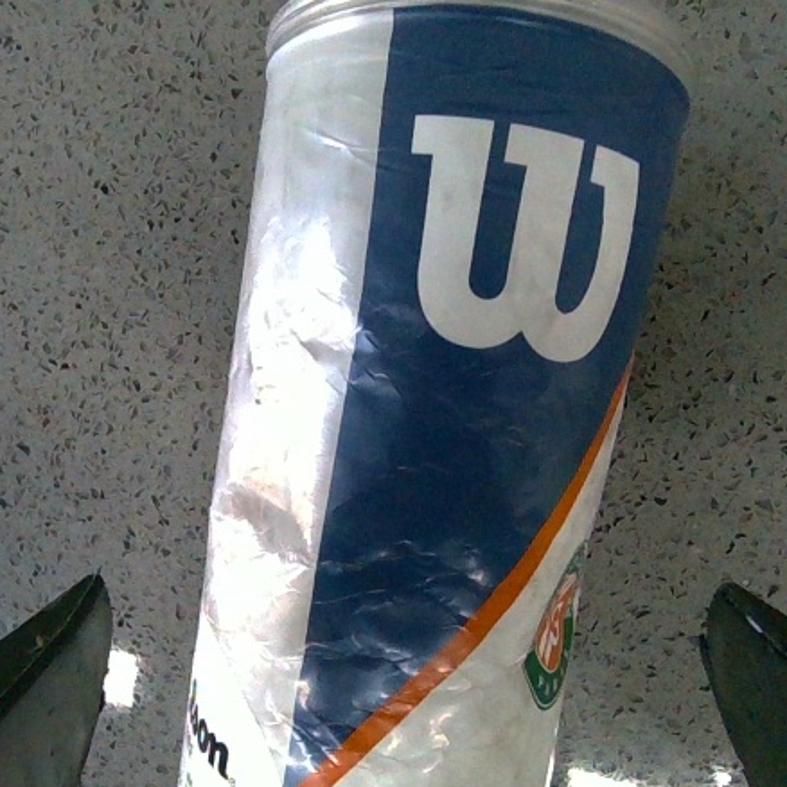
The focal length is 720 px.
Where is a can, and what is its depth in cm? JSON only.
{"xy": [444, 451], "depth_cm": 9.8}
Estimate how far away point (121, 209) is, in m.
0.182
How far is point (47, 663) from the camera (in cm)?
8.1
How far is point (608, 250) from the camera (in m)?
0.099
